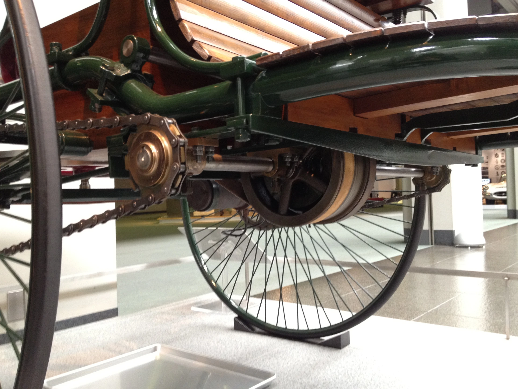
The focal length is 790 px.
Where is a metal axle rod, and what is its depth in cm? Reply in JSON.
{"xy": [240, 164], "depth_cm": 204.0}
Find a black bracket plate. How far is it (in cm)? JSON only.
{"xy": [318, 341], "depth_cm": 303.2}
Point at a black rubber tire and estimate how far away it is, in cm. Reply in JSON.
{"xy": [341, 324], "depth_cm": 290.0}
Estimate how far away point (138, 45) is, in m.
1.940
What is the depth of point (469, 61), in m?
1.607
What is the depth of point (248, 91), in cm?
179.9
